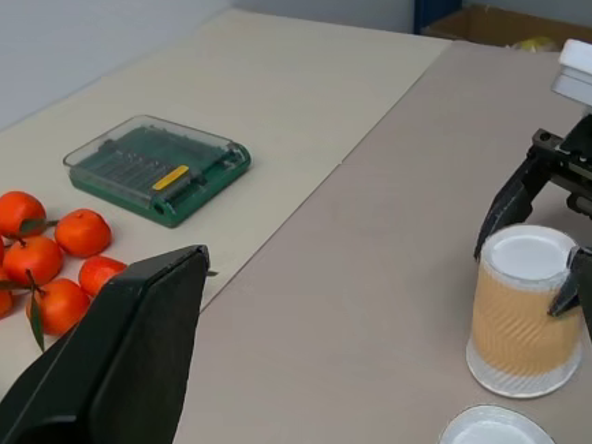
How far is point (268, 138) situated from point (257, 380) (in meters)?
0.30

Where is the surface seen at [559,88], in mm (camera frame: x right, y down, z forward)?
(133, -68, 263)

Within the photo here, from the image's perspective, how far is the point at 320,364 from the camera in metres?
0.34

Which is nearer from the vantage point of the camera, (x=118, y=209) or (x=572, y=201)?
(x=572, y=201)

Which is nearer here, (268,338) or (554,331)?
(554,331)

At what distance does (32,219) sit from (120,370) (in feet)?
1.47

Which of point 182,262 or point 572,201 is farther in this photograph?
point 572,201

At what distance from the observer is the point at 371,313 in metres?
0.36

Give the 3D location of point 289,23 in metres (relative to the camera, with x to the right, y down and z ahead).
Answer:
(-0.009, -0.306, 0.838)

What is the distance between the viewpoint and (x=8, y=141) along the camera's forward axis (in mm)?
639

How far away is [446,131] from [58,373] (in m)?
0.53

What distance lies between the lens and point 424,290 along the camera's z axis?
371 millimetres

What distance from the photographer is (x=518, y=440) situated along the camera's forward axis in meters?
0.20

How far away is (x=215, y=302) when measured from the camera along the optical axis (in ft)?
1.29

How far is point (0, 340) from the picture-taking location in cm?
38.9

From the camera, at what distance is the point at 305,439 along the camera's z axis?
299 millimetres

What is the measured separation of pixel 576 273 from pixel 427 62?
638 mm

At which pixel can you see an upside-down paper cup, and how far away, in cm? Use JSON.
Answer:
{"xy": [527, 309], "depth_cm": 27.2}
